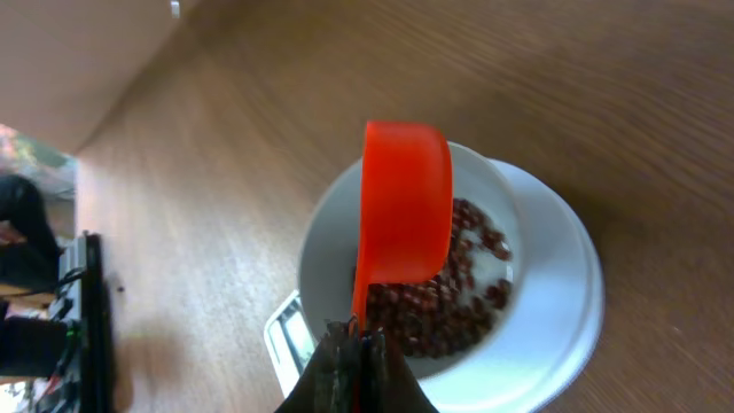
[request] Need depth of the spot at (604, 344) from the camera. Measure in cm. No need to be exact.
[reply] Estimated at 19 cm.
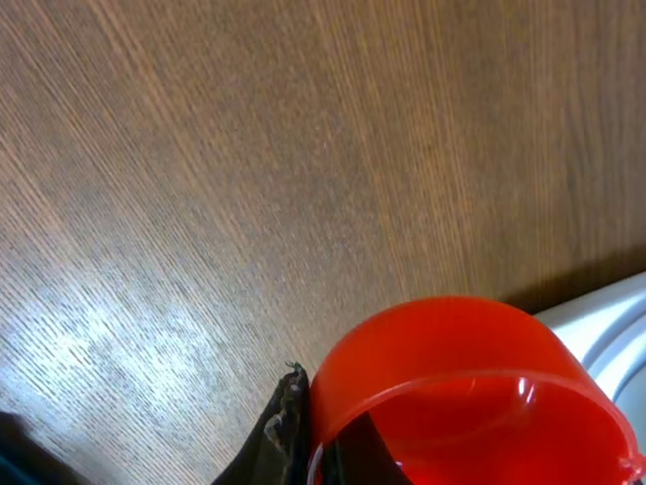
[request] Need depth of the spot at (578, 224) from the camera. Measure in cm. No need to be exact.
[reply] Estimated at 24 cm.
